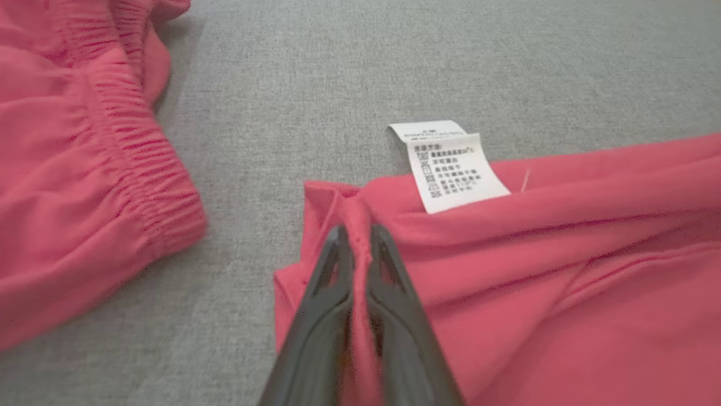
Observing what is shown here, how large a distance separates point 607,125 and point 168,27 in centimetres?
21.9

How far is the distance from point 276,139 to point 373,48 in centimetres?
8.0

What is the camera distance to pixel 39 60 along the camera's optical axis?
0.357 feet

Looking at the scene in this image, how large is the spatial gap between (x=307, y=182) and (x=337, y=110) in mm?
46

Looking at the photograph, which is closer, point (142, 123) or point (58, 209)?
point (58, 209)

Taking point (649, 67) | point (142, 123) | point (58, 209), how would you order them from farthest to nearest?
point (649, 67), point (142, 123), point (58, 209)

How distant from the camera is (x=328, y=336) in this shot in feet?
0.229

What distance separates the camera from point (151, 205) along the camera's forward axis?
3.91 inches

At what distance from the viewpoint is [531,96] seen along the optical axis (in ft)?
0.569

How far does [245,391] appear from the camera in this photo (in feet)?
0.319

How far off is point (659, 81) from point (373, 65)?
5.58 inches

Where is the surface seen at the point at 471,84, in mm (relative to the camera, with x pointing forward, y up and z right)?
(177, 55, 51)

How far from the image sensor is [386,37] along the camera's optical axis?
203mm

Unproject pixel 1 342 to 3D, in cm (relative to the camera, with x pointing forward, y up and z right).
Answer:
(8.3, -3.2, -8.2)

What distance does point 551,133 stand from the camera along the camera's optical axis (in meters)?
0.158

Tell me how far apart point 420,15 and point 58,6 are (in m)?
0.175

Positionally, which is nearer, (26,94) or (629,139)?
(26,94)

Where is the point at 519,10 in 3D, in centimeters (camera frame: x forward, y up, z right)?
(23.4, 11.8, 9.7)

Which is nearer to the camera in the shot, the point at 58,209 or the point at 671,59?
the point at 58,209

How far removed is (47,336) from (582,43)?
26.3 cm

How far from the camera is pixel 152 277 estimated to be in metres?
0.113

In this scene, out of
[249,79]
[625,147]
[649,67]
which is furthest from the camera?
[649,67]

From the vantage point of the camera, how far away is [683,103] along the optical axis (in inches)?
6.92
